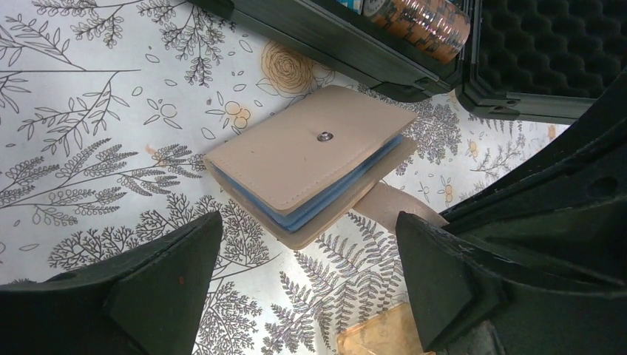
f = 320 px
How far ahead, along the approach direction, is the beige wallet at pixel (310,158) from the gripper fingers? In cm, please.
3.0
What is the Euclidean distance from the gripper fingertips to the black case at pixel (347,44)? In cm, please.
11.2
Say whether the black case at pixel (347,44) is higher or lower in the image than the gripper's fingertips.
higher
